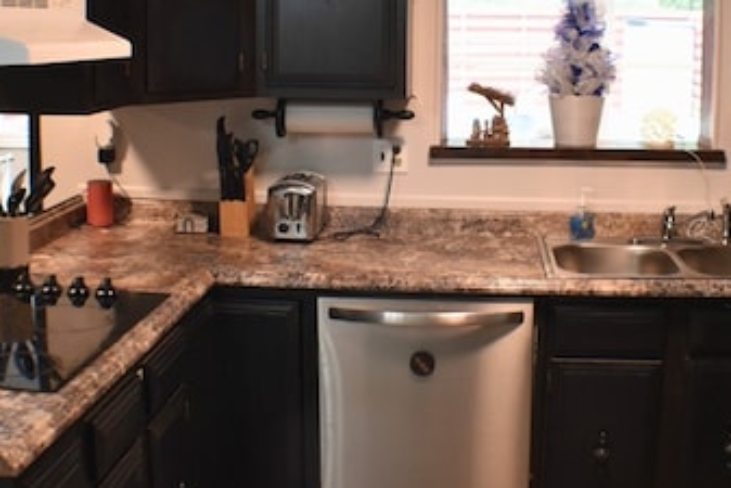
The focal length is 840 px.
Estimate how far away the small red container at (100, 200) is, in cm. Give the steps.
Opposite edges: (100, 179), (99, 228)
True size ≈ 16.5 cm
Size in pixels = √((100 - 99)² + (228 - 179)²) = 49 px
Depth = focal length · true size / size in pixels = 840 · 16.5 / 49 = 282.9 cm
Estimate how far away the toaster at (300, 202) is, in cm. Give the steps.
Opposite edges: (296, 172), (296, 242)
True size ≈ 22.3 cm
Size in pixels = 242 - 172 = 70 px
Depth = focal length · true size / size in pixels = 840 · 22.3 / 70 = 267.6 cm
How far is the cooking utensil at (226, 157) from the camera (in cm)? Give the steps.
Opposite edges: (222, 116), (231, 199)
True size ≈ 27.4 cm
Size in pixels = √((231 - 222)² + (199 - 116)²) = 83 px
Depth = focal length · true size / size in pixels = 840 · 27.4 / 83 = 277.3 cm
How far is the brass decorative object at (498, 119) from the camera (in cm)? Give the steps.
Opposite edges: (491, 86), (491, 146)
True size ≈ 21.1 cm
Size in pixels = 146 - 86 = 60 px
Depth = focal length · true size / size in pixels = 840 · 21.1 / 60 = 295.4 cm
